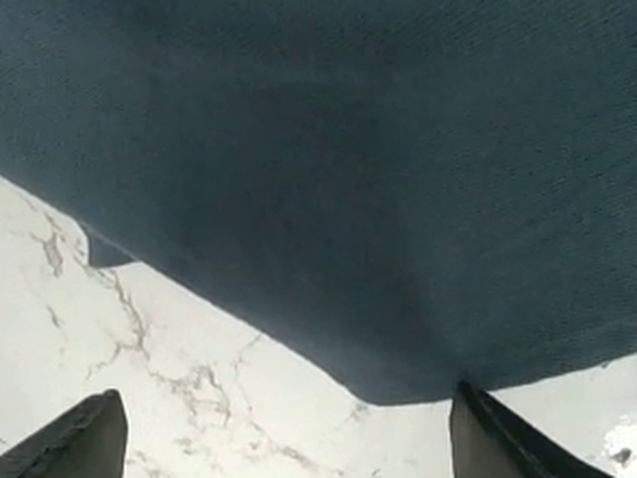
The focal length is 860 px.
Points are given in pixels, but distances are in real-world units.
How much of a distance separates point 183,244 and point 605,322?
0.238 ft

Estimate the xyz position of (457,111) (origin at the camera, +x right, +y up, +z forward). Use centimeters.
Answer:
(2.0, 1.8, 12.5)

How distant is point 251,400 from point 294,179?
11.3 centimetres

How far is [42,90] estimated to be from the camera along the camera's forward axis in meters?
0.13

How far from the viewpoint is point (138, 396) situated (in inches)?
9.71

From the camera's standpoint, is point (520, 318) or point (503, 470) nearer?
point (503, 470)

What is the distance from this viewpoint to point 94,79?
130 mm

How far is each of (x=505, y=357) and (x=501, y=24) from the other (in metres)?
0.06

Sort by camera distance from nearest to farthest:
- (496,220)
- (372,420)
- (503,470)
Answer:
(503,470)
(496,220)
(372,420)

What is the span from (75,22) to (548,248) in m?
0.08

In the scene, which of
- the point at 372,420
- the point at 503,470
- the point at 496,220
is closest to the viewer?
the point at 503,470

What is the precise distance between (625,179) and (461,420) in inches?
1.83

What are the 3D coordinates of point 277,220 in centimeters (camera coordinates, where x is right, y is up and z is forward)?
(-0.7, 0.3, 14.3)

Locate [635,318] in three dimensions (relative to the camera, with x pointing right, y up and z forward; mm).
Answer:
(50, -13, 135)

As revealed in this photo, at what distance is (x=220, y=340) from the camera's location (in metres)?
0.23

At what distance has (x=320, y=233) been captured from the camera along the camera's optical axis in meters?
0.14

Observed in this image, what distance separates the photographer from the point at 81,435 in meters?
0.12

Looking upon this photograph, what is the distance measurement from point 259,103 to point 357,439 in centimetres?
12.7

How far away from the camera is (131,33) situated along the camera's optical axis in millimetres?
125

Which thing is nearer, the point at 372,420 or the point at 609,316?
the point at 609,316

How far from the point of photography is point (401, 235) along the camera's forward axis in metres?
0.14

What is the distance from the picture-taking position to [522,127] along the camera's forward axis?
124 millimetres
